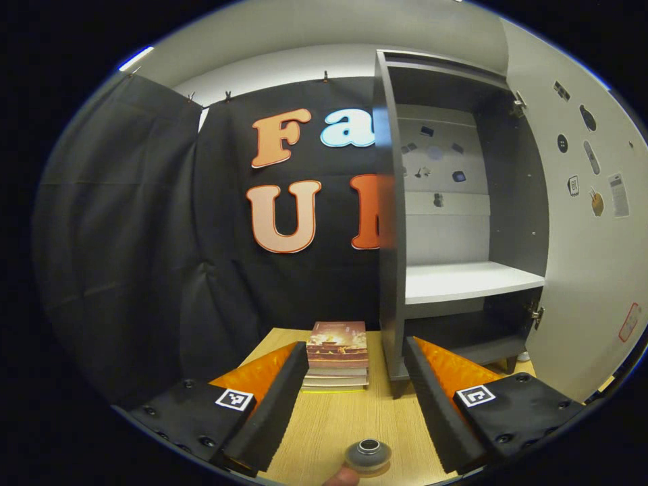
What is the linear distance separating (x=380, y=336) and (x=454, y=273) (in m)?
0.48

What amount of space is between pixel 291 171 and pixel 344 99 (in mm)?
506

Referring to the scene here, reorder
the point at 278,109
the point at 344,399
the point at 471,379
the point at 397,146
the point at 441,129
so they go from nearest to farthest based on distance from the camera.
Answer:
the point at 471,379
the point at 397,146
the point at 344,399
the point at 441,129
the point at 278,109

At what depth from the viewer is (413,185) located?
609 millimetres

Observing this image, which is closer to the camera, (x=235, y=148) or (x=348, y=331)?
(x=348, y=331)

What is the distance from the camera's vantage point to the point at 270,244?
36.08 inches

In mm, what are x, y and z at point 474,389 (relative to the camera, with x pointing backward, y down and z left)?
(-56, 75, -62)

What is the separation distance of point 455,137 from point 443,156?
11.0 centimetres

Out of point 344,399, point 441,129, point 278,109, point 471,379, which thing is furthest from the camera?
point 278,109

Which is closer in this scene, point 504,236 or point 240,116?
point 504,236

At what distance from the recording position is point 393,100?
0.30 m

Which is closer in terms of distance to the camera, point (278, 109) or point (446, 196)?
point (446, 196)

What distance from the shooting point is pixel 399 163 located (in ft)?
1.04

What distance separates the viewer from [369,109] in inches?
32.43

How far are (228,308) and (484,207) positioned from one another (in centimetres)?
117.2

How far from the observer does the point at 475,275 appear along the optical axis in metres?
0.42

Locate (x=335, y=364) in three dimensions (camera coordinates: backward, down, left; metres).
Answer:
(-0.461, 0.340, -0.015)

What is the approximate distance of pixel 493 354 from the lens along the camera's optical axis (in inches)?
13.20

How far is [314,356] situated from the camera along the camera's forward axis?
505 millimetres

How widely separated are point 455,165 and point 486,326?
1.963ft

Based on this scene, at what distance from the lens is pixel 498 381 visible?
5.4 centimetres

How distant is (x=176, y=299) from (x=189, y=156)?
736 mm

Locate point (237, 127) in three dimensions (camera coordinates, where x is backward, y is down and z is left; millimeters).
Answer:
(-901, -655, 464)
